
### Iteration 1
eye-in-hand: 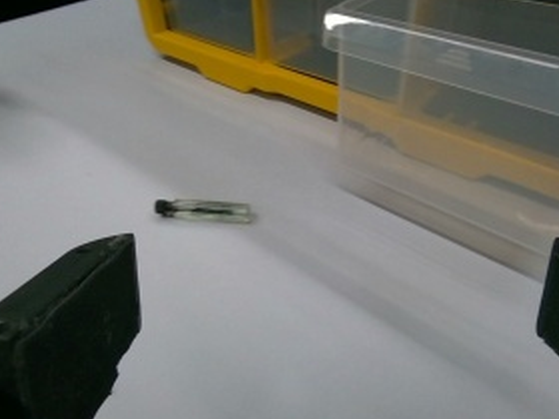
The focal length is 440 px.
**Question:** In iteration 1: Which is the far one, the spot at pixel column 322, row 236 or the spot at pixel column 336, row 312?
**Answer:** The spot at pixel column 322, row 236.


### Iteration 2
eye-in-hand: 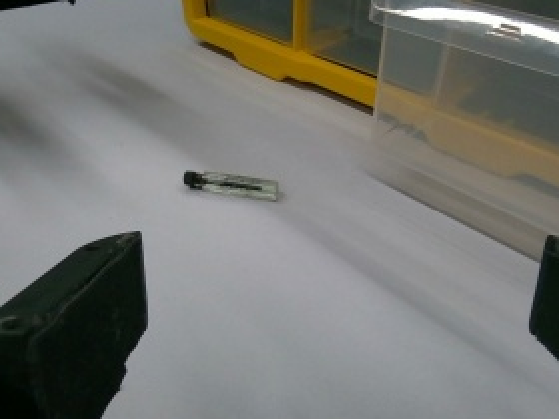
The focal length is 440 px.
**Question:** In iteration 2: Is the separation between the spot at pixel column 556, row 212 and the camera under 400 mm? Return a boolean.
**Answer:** True

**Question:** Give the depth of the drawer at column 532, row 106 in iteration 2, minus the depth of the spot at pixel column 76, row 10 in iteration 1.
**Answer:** -372 mm.

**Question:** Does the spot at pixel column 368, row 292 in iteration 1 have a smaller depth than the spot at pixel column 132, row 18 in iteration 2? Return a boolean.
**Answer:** True

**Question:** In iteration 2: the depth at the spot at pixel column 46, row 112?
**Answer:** 317 mm.

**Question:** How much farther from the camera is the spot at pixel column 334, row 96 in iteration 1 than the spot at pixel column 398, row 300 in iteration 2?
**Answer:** 115 mm.

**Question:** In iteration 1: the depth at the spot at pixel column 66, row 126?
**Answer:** 326 mm.

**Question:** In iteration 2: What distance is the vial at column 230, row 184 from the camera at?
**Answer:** 235 mm.

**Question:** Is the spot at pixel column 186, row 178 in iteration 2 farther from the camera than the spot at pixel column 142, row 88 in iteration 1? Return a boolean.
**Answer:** False

